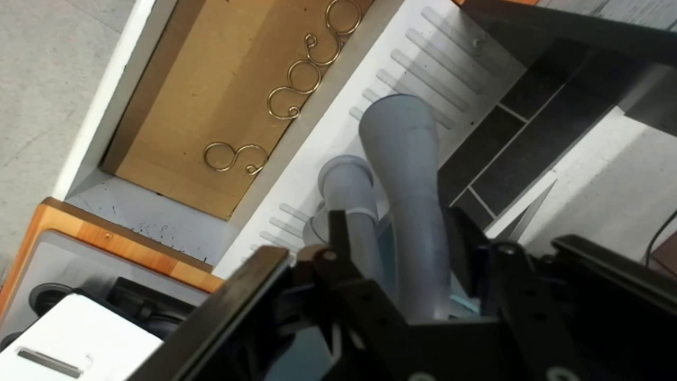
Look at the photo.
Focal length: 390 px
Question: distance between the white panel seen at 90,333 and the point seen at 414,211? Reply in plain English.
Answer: In the real scene, the white panel seen at 90,333 and the point seen at 414,211 are separated by 34.8 cm, point to point.

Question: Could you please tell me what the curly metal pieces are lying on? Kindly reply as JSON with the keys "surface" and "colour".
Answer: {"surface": "the flat bottom of an open drawer or box", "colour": "brown"}

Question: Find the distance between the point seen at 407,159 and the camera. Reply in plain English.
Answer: In this image, the depth of the point seen at 407,159 is roughly 16.7 cm.

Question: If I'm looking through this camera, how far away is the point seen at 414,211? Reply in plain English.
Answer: In this image, the depth of the point seen at 414,211 is roughly 15.4 cm.

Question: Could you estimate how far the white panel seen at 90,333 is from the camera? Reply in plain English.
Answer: From the lens, the white panel seen at 90,333 is about 35.5 cm away.

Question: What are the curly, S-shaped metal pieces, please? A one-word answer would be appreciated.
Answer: Hooks

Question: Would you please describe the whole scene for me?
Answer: The camera looks past a dark gripper at two grey, tube-like objects with rounded, wider ends, in front of a white slotted surface. To the left is an open white-edged compartment with a brown bottom that holds several curly metal pieces. Wood-edged trim and a white object with a slot are at the lower left, and dark tiles with pale lines are on the right.

